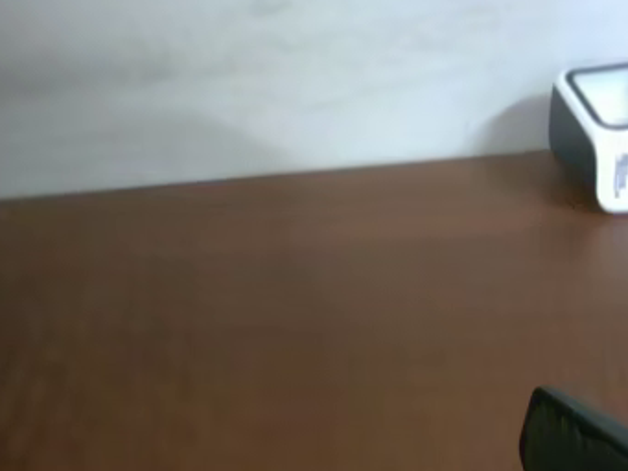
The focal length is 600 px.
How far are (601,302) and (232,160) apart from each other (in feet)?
1.205

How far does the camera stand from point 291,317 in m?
0.421

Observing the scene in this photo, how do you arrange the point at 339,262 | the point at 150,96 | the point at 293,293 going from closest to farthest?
the point at 293,293
the point at 339,262
the point at 150,96

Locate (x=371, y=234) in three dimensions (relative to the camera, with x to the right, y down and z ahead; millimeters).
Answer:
(45, -1, 510)

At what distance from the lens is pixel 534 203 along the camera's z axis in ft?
1.738

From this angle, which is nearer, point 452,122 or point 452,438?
point 452,438

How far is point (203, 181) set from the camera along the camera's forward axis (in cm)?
63.6

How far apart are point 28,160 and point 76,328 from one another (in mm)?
284

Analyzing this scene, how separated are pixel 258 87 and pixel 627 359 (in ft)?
1.273

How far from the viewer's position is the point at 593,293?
0.422 metres

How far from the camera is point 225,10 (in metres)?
0.551

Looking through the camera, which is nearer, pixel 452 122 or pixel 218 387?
pixel 218 387

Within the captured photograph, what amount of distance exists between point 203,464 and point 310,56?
0.397 metres

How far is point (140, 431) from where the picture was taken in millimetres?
339

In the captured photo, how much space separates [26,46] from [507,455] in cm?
54.2

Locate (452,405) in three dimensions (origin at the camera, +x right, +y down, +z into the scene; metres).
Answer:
(0.074, 0.093, 0.345)

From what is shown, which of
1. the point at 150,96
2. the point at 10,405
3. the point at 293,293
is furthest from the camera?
the point at 150,96

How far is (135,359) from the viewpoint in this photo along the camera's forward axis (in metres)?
0.393

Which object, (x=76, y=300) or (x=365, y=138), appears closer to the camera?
(x=76, y=300)

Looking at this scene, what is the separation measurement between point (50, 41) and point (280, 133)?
0.249 m

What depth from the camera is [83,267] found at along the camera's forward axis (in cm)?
49.8

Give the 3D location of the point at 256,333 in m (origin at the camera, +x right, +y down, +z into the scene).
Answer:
(-0.040, 0.067, 0.408)

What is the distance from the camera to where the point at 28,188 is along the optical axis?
639mm
